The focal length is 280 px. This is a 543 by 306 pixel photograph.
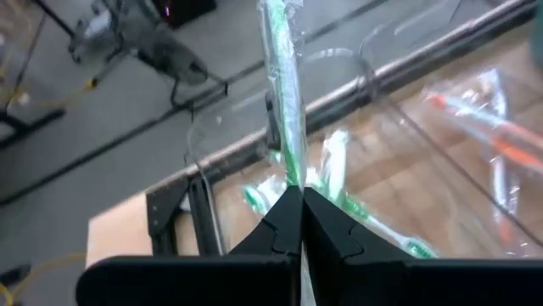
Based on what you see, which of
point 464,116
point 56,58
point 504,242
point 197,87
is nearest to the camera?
point 504,242

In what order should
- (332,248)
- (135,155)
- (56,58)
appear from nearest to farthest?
1. (332,248)
2. (135,155)
3. (56,58)

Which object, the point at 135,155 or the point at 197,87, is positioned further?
the point at 197,87

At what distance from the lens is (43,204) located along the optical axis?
1.786 meters

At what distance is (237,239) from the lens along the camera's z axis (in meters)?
0.296

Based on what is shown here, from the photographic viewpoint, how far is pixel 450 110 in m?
0.281

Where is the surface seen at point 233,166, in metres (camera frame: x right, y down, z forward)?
(-0.048, 0.013, 0.332)

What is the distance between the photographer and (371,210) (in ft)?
0.875

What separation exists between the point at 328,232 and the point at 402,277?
0.105 feet

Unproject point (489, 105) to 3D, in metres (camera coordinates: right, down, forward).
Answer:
(0.218, -0.050, 0.274)

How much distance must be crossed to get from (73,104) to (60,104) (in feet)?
0.521

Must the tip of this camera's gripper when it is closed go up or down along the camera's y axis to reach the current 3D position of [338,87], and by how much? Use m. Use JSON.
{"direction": "up", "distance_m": 0.100}

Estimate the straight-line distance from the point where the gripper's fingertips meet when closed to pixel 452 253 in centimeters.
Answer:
19.3

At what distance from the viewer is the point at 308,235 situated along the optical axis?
85 millimetres

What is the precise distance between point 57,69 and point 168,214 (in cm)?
346.2

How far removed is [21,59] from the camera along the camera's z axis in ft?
10.278

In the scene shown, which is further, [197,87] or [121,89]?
[121,89]

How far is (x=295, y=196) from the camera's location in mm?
94

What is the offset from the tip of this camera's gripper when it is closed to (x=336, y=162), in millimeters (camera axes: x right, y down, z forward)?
(57, -11, 183)

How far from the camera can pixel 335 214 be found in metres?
0.079

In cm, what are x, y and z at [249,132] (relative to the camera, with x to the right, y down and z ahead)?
(-2.8, -2.8, 33.5)

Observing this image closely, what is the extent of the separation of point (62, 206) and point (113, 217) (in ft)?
5.838

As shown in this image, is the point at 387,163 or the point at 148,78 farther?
the point at 148,78

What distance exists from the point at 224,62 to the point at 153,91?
581 millimetres

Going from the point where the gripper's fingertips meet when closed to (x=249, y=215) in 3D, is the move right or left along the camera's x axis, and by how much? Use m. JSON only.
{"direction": "left", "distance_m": 0.037}

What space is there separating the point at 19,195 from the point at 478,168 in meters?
2.606

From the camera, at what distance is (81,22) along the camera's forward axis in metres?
2.957
